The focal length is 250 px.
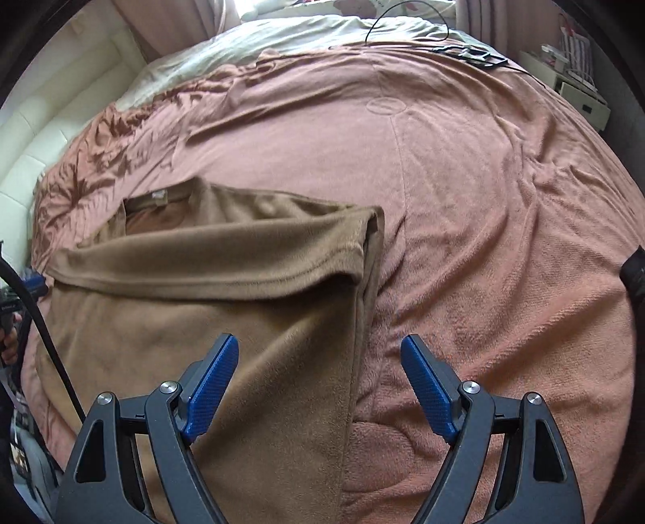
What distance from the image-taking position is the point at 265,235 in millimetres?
200

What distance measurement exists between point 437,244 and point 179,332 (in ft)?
0.757

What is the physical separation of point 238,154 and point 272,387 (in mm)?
293

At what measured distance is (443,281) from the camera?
0.582ft

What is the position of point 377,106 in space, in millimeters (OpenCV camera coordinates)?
(77, -227, 297)

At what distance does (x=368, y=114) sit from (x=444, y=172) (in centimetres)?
14.0

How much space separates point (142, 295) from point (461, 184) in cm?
34.3

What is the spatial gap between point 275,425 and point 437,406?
12.3cm

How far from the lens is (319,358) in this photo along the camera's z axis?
0.167 metres

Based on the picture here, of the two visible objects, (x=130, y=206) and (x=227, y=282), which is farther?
(x=130, y=206)

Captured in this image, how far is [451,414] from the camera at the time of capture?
2.56 inches

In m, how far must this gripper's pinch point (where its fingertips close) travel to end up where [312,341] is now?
0.040

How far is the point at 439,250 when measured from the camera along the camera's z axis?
0.190 meters

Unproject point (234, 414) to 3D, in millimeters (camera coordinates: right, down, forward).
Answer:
(-60, 97, 154)

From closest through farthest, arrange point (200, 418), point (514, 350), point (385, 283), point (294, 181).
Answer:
point (200, 418)
point (514, 350)
point (385, 283)
point (294, 181)

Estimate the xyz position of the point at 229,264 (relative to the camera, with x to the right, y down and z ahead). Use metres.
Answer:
(-0.076, -0.007, 0.211)

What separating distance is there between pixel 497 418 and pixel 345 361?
111 mm

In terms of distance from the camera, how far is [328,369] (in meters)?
0.164

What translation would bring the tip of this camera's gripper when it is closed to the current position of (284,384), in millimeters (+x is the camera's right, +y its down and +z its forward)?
(-25, 38, 33)

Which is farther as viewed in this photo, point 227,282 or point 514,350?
point 227,282

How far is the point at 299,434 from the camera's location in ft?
0.490

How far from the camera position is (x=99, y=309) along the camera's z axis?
234 millimetres

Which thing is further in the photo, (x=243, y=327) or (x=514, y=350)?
(x=243, y=327)

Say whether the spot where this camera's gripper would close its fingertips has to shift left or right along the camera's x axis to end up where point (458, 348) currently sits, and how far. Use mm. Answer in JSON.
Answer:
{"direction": "right", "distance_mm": 91}

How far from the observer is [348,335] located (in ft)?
0.549

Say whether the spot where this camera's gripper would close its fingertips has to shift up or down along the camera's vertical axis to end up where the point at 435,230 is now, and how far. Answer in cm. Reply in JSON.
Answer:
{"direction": "up", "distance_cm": 7.2}

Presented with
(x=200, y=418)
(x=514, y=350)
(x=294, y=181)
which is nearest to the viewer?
(x=200, y=418)
